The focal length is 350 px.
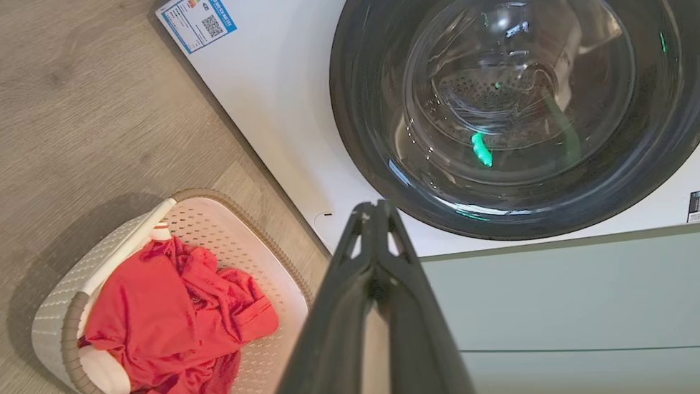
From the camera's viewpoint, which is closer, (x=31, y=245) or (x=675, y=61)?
(x=675, y=61)

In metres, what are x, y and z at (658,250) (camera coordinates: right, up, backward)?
(0.535, -0.096, -0.558)

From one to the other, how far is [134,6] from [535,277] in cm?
85.8

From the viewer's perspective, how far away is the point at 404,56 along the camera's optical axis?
1.470 ft

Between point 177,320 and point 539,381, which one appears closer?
point 177,320

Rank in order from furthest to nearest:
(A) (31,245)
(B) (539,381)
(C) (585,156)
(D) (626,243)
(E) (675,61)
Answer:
(B) (539,381), (D) (626,243), (C) (585,156), (A) (31,245), (E) (675,61)

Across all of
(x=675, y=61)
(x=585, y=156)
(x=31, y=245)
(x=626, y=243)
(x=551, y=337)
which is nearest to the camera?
(x=675, y=61)

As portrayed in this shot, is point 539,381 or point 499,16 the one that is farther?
point 539,381

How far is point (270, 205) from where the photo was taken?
714 millimetres

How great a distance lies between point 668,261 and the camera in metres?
0.569

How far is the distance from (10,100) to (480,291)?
2.743 ft

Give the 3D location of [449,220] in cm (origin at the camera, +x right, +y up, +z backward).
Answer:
(16.4, -3.9, -57.5)

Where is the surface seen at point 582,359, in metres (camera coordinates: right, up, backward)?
(0.607, -0.428, -0.886)

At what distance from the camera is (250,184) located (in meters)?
0.676

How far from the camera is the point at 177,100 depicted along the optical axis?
575mm

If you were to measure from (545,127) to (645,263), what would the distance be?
1.185 ft

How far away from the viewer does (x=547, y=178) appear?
0.500 m

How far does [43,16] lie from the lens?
0.437m

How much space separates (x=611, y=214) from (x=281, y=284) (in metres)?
0.490

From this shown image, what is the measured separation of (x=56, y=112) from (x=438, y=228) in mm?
549

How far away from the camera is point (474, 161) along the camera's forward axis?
0.530 metres

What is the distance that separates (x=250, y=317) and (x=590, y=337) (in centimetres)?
78.7

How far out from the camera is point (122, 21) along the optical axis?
0.519m
